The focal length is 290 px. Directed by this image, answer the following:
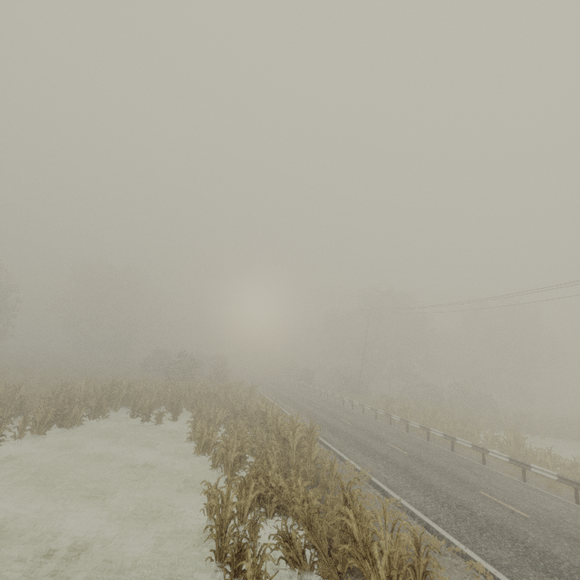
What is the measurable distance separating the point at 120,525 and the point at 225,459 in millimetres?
3903

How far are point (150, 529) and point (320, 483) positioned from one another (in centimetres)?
553

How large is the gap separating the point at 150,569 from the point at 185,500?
335 cm

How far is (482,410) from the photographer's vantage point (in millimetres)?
27234

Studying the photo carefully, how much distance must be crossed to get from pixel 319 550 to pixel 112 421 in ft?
52.6

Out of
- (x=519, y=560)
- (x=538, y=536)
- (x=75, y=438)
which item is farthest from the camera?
(x=75, y=438)

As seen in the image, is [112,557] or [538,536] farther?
[538,536]

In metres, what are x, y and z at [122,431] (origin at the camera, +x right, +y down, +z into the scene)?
(-9.60, 8.15, 16.66)

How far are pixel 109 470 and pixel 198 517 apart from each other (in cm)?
524

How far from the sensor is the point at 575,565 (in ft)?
23.7

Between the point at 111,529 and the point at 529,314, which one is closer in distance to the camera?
the point at 111,529

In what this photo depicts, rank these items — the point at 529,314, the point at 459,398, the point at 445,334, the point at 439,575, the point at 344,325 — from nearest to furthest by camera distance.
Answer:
the point at 439,575
the point at 459,398
the point at 529,314
the point at 445,334
the point at 344,325

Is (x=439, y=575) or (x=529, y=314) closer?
(x=439, y=575)

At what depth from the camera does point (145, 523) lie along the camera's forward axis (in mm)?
8820

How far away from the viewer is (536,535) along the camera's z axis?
27.6ft

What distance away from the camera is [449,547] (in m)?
7.58

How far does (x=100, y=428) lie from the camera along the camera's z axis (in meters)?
16.6

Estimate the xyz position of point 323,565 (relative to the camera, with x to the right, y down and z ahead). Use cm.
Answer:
(83, 677, 711)
